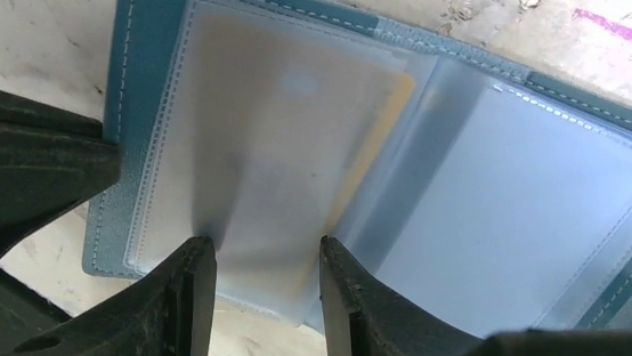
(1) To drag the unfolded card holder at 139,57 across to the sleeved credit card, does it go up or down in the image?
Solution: Down
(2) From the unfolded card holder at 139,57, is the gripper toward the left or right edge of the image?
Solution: Right
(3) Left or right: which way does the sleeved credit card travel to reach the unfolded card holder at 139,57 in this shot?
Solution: Left
